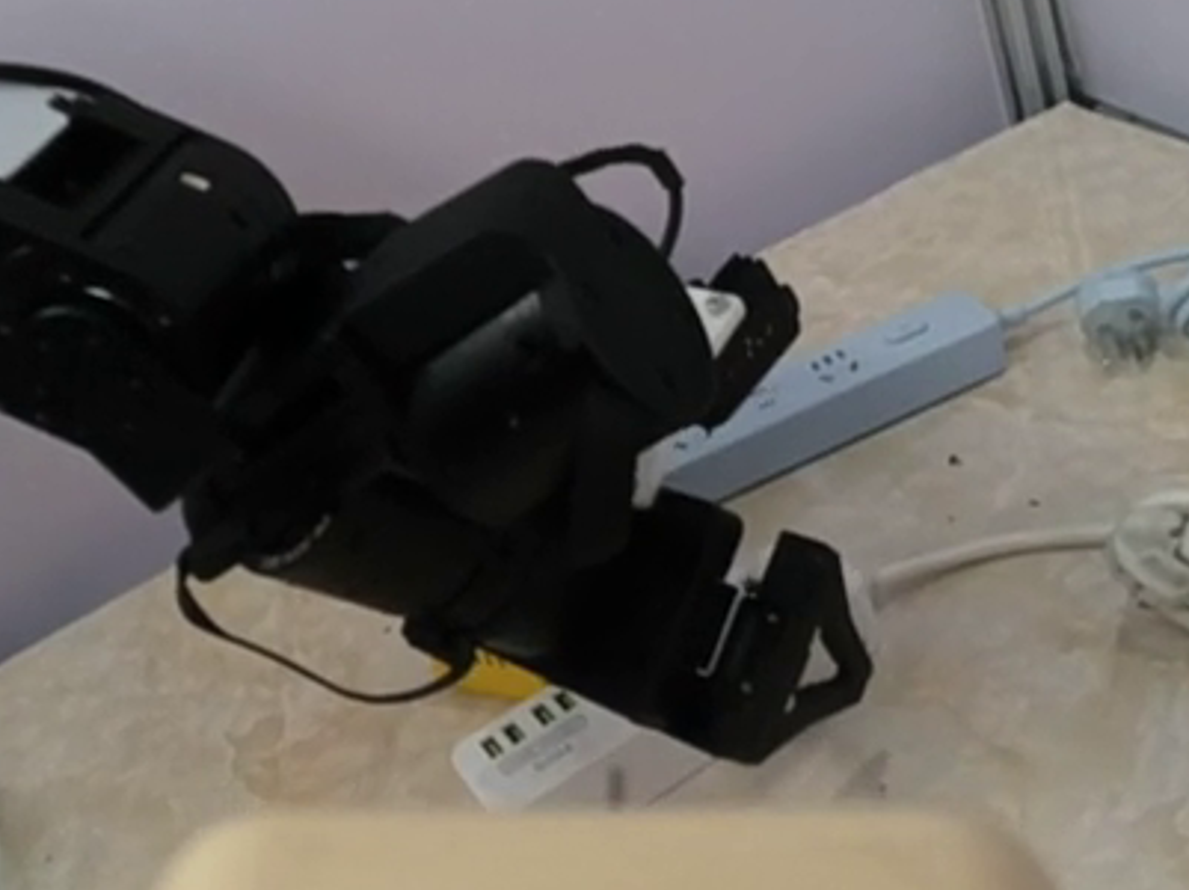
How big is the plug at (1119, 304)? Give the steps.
Physical size ≈ 4.0 cm
Edge pixels: (1119, 271), (1119, 363)
Size in the image = 363 - 271 = 92 px
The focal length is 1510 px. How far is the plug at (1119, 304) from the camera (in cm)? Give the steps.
Distance from the camera = focal length · physical size / size in the image = 1510 · 4.0 / 92 = 65.7 cm
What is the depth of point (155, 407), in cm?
33.9
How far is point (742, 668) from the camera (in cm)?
42.6
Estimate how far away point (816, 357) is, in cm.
66.7
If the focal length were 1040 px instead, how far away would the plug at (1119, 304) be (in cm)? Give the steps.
Distance from the camera = focal length · physical size / size in the image = 1040 · 4.0 / 92 = 45.2 cm
